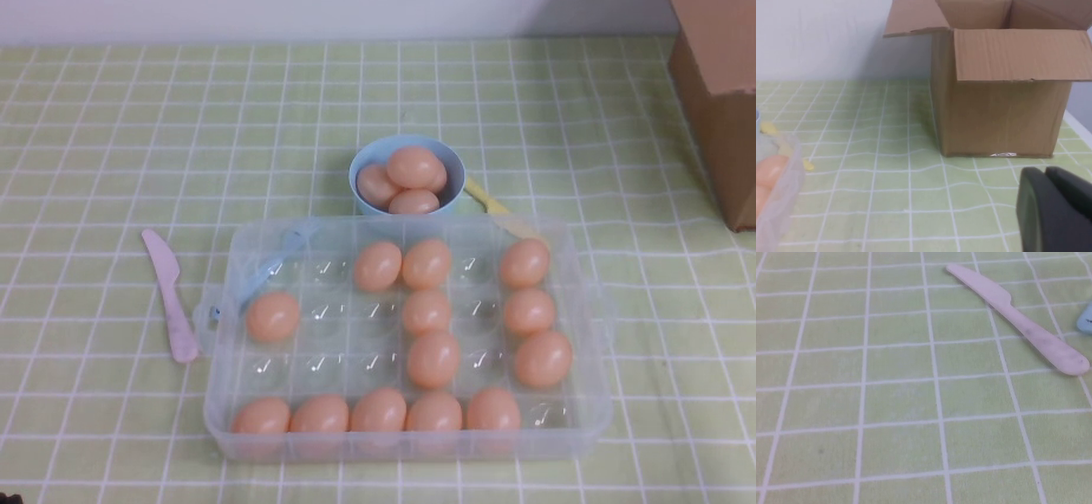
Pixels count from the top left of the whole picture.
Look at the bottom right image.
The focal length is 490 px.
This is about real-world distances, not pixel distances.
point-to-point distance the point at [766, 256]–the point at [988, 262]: 224 mm
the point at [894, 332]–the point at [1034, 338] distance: 112 mm
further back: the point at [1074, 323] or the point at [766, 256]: The point at [766, 256]
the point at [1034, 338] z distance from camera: 371 mm
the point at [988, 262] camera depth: 479 mm
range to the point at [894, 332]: 397 mm
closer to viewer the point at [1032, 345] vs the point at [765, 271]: The point at [1032, 345]
